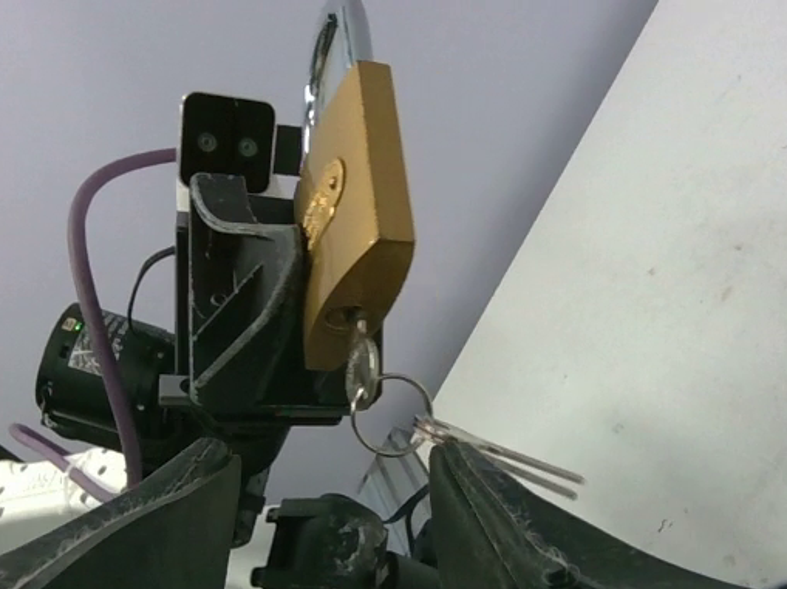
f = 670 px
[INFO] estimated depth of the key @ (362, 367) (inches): 6.7
